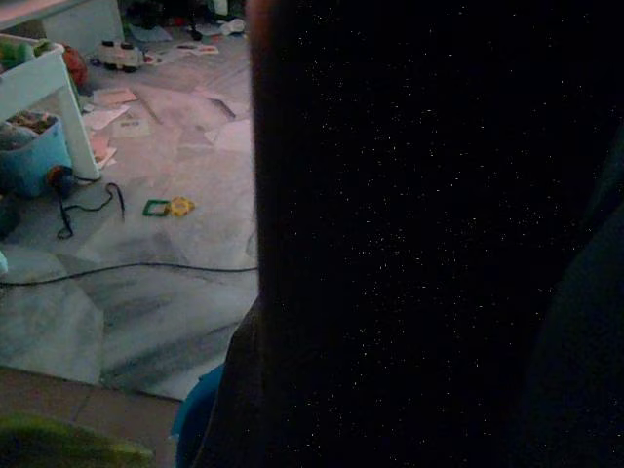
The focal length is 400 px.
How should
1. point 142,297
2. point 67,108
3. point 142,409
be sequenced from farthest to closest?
point 67,108
point 142,297
point 142,409

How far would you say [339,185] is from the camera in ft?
0.203

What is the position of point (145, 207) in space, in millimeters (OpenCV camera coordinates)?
(-498, -67, 1187)

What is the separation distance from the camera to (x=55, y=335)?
0.873 metres

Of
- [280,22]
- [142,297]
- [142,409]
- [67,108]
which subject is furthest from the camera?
[67,108]

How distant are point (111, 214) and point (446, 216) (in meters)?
1.243

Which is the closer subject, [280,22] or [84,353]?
[280,22]

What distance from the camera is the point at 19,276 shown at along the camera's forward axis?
97.0 centimetres

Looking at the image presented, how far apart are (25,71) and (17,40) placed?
13.5 centimetres

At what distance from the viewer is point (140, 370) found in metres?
0.839

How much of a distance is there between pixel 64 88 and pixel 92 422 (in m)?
0.854

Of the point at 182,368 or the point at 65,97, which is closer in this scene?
the point at 182,368

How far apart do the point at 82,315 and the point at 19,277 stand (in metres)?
0.211

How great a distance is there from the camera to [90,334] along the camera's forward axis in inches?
34.69

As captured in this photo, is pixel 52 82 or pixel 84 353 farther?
pixel 52 82

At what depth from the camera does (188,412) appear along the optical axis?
1.760 feet

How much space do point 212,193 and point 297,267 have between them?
124.9cm

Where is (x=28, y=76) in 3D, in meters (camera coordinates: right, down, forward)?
(-0.677, -0.366, 0.948)

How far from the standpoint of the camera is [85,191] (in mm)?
1211

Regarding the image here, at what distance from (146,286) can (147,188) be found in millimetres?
396

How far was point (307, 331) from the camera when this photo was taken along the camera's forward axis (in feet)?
0.230

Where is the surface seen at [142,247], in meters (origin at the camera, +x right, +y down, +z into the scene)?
(-0.458, 0.048, 1.073)

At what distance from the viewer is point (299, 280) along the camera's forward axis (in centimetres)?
6.7
